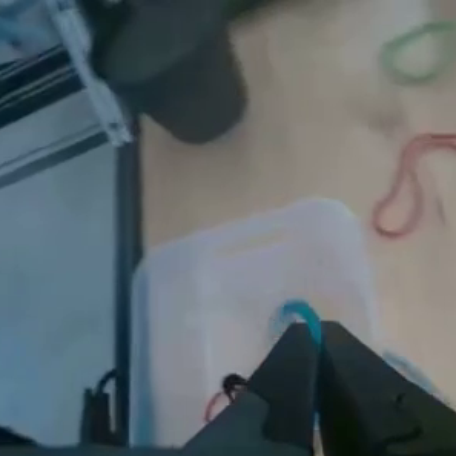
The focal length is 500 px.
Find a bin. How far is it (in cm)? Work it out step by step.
Position in the image: (231, 261)
Opposite edges: (130, 355), (372, 283)
Size in the image = √((372 − 130)² + (355 − 283)²) = 252 px
True size ≈ 19.0 cm
Depth = focal length × true size ÷ size in the image = 500 × 19.0 ÷ 252 = 37.7 cm
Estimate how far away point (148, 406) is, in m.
0.362
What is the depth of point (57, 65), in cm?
57.4
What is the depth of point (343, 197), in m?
0.379
